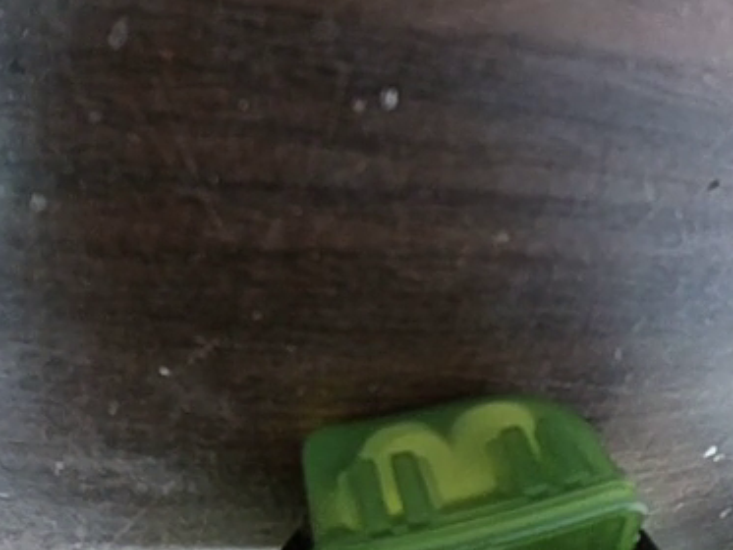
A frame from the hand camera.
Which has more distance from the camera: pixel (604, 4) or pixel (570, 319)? pixel (570, 319)
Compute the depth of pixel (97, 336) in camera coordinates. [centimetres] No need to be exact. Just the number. 7
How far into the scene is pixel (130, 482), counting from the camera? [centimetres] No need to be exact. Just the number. 8
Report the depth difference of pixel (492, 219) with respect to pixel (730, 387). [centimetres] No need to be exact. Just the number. -4
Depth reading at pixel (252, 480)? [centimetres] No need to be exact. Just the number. 9
